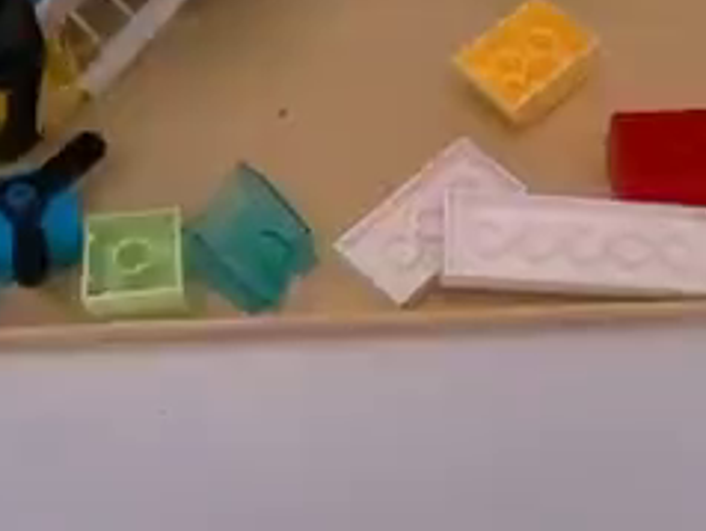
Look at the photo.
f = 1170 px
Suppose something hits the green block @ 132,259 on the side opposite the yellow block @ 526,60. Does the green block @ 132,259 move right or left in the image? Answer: Right
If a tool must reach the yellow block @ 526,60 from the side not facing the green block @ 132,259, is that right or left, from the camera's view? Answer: Right
